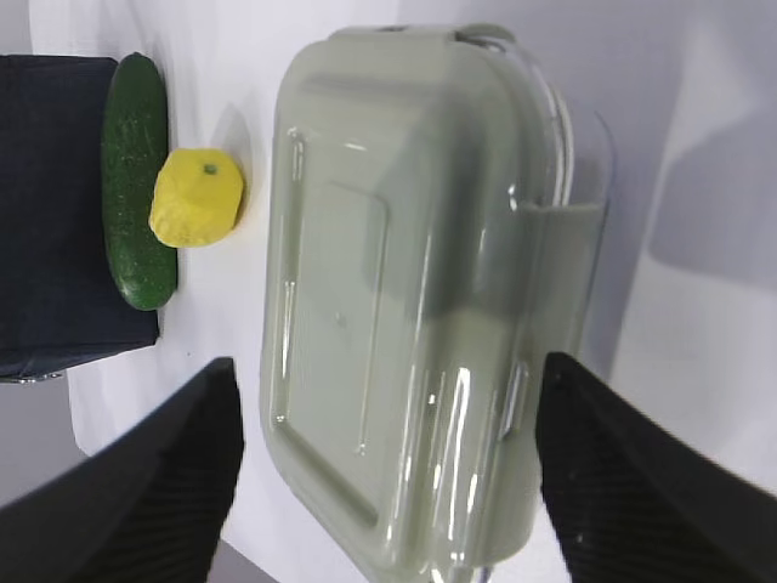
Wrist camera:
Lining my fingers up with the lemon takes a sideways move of 9.1 cm left.
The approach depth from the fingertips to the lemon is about 19.6 cm.
